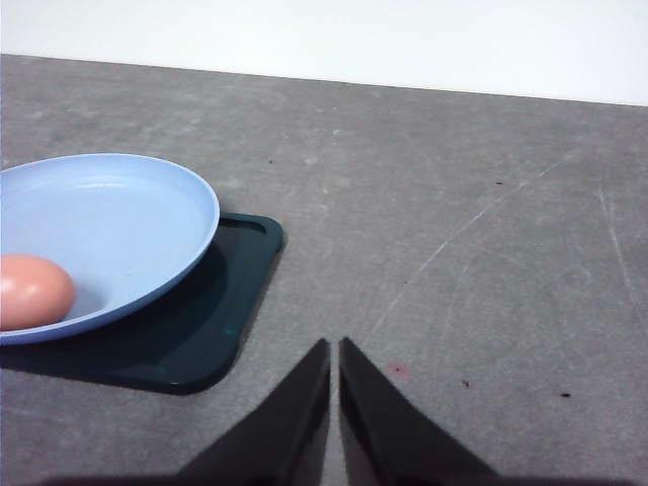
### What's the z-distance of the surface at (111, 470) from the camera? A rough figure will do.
20 cm

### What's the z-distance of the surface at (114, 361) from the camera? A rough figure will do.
25 cm

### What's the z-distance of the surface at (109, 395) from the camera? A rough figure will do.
23 cm

